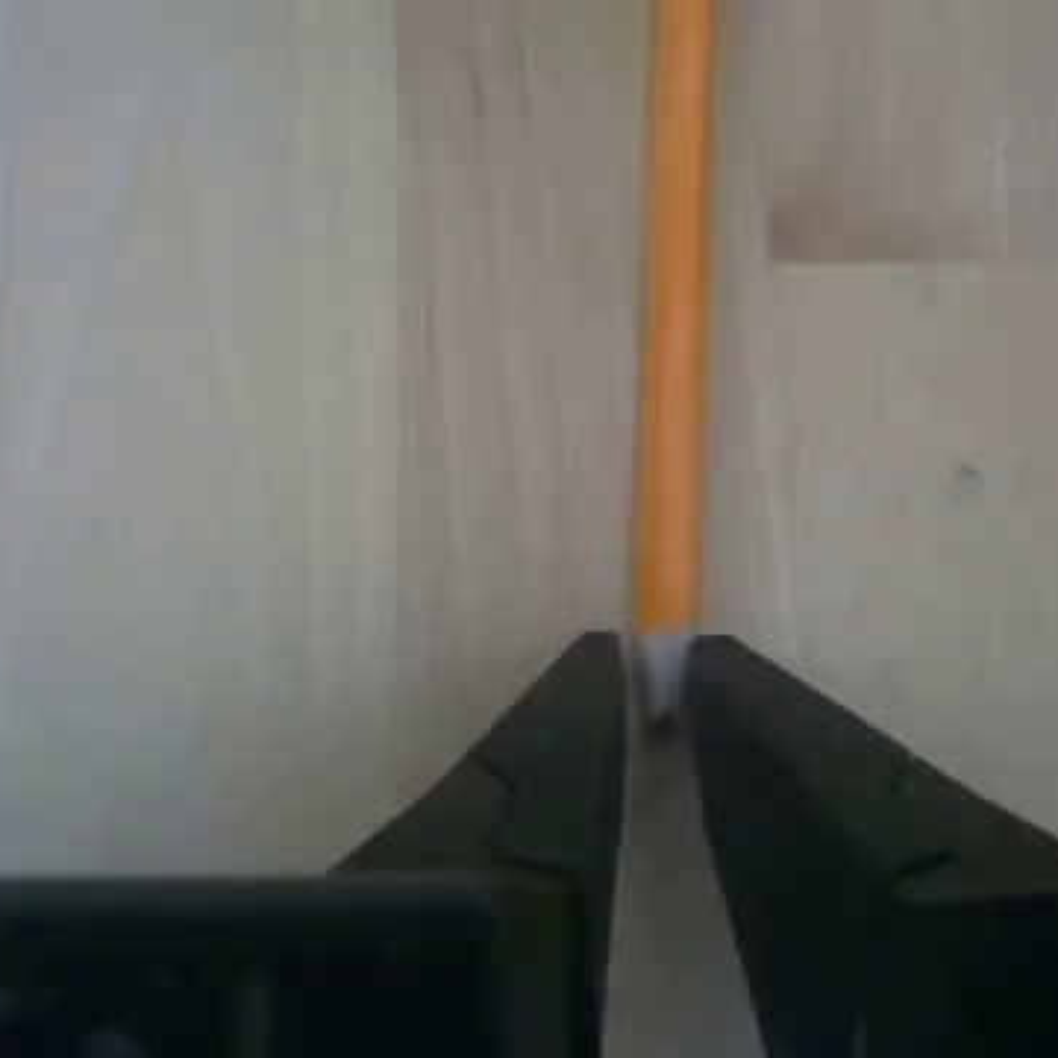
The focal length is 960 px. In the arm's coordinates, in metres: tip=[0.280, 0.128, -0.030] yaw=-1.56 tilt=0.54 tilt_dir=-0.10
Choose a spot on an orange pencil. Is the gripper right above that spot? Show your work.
Orange pencil: pixel (665, 615)
Spot straight below the gripper: (674, 694)
Gap right in the image ≈ -0.003 m
Gap up in the image ≈ 0.009 m
Image right, in the arm's axes = (cos(yaw), sin(yaw)) = (cos(-1.56), sin(-1.56)) = (0.011, -1.000)
Image up, in the arm's axes = (-sin(yaw), cos(yaw)) = (1.000, 0.011)
Move = gap right · image right + gap up · image up = -0.003 · (0.011, -1.000) + 0.009 · (1.000, 0.011) = (0.009, 0.003) m
Goal = tip + move = (0.280, 0.128) + (0.009, 0.003) = (0.289, 0.131) m
Distance to move = √(0.009² + 0.003²) = 0.009 m
Lined up (within 0.02 m)? 0.009 < 0.02, so yes
